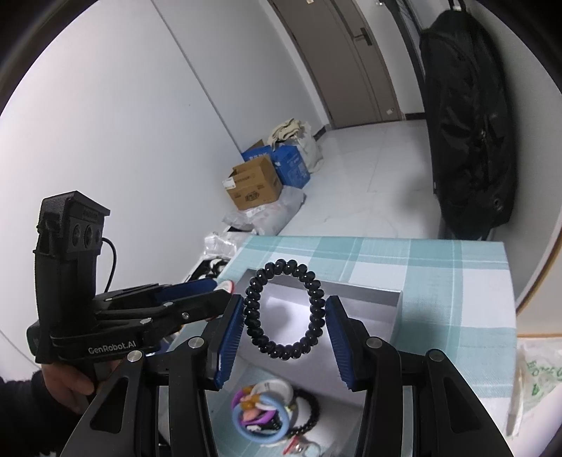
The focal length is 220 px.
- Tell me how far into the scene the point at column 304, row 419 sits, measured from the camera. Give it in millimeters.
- Approx. 156 millimeters
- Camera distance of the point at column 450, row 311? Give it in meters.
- Approx. 0.17 meters
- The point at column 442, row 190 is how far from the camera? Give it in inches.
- Approx. 14 inches
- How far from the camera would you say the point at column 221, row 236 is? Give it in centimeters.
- Approx. 114 centimeters
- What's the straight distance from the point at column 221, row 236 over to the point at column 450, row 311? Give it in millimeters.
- Approx. 1103 millimeters
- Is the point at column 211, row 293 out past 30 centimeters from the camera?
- No
